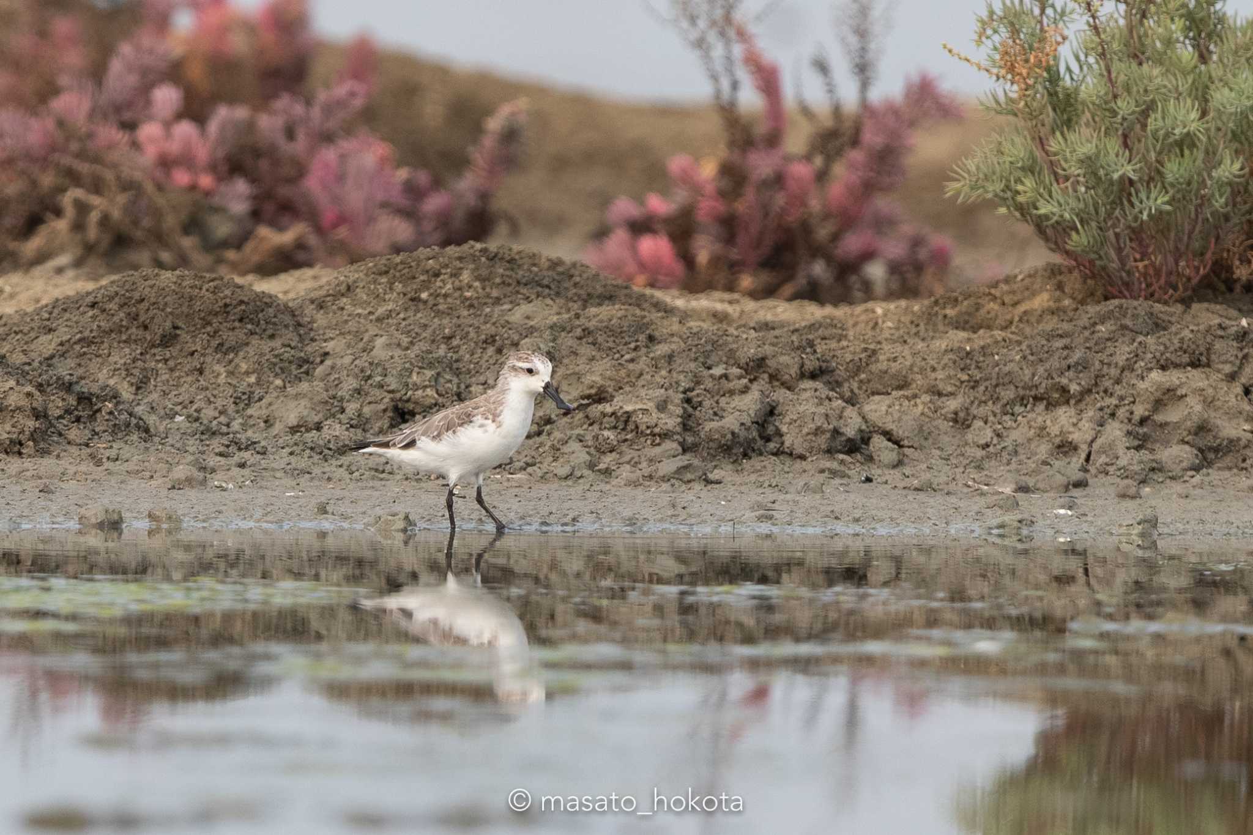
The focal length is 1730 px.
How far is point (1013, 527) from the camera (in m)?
9.742
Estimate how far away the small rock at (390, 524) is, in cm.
961.7
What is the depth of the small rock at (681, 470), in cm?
1090.6
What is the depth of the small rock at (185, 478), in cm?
1063.3
